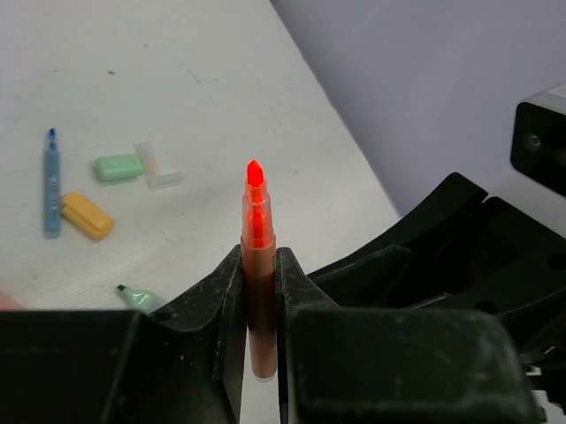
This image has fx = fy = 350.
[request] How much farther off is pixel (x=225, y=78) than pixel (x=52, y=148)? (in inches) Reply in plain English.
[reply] Roughly 7.5 inches.
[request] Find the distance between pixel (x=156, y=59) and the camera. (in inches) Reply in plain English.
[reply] Its depth is about 17.2 inches.
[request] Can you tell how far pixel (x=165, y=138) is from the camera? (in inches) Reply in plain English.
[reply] Roughly 15.6 inches from the viewpoint.
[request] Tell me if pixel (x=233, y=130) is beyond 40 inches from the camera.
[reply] No
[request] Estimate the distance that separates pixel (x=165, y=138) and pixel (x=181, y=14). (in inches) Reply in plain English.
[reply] I get 8.9 inches.
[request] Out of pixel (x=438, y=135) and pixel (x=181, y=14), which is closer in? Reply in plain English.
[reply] The nearer one is pixel (x=181, y=14).
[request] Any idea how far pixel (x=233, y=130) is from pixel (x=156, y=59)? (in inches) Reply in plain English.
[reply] Around 5.1 inches, point to point.
